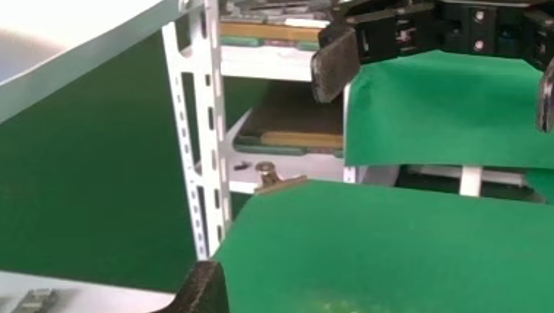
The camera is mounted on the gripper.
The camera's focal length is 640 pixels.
* **the spot at (445, 148) depth estimate (metres):** 1.68
* **the spot at (509, 68) camera range (metres):** 1.66
* **depth reading for the spot at (22, 73) (metres):** 0.42
* **the spot at (509, 68) distance from the spot at (265, 9) (metres):** 0.88
* **estimated depth of the spot at (421, 287) (metres):** 0.66
* **depth reading for the spot at (265, 9) (metres):** 2.20
* **depth of the spot at (459, 214) (metres):** 0.80
